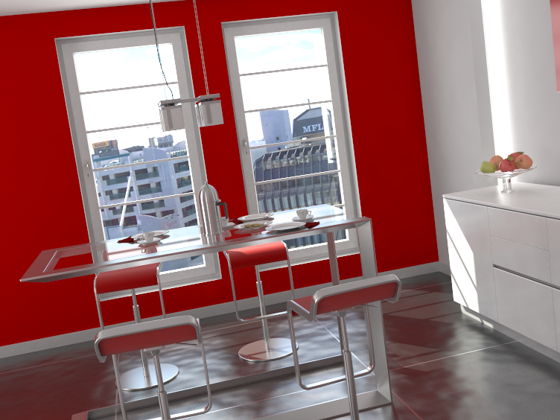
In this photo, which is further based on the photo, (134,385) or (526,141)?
(526,141)

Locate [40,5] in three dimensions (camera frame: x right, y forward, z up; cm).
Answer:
(-174, 483, 149)

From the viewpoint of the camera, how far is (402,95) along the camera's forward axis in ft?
19.0

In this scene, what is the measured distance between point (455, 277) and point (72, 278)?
298 cm

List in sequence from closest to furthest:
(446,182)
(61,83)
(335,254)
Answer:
(335,254) → (61,83) → (446,182)

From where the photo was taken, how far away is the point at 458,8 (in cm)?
497

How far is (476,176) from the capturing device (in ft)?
16.8

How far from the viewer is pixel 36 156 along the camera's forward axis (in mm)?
5174

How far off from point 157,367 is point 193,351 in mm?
2011

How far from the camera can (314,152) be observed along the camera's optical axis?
5794 mm

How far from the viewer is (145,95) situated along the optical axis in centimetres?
543

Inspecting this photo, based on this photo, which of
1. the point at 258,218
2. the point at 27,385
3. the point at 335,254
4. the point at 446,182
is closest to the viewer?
the point at 258,218

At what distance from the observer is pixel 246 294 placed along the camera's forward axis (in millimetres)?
5662

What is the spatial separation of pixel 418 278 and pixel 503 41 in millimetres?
2180

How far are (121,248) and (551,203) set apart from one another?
2421mm

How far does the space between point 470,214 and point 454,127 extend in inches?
48.4

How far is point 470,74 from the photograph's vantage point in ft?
16.3

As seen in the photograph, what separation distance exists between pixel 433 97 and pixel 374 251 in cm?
265

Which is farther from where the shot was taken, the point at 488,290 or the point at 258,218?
the point at 488,290

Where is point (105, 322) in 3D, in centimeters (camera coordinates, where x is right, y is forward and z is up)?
(-142, 542, -92)

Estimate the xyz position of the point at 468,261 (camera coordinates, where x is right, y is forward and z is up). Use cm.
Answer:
(128, 446, -35)

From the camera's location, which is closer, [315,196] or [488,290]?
[488,290]

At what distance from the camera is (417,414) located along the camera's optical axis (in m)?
3.34
